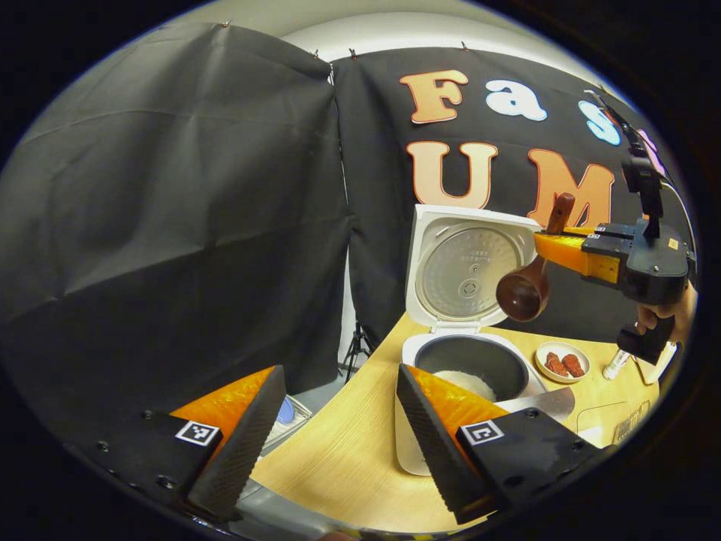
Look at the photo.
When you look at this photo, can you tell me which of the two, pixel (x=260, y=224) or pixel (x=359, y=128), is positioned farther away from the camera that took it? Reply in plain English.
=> Depth comparison of pixel (x=260, y=224) and pixel (x=359, y=128): the farther is pixel (x=359, y=128).
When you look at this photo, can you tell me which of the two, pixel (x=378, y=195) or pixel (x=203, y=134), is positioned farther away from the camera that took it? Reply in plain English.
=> Depth comparison of pixel (x=378, y=195) and pixel (x=203, y=134): the farther is pixel (x=378, y=195).
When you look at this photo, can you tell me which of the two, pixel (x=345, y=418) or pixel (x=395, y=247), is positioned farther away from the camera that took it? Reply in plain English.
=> Depth comparison of pixel (x=345, y=418) and pixel (x=395, y=247): the farther is pixel (x=395, y=247).
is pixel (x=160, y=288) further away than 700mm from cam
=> No
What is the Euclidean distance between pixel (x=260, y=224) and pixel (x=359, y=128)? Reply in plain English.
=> A straight line from pixel (x=260, y=224) to pixel (x=359, y=128) would be 680mm long.
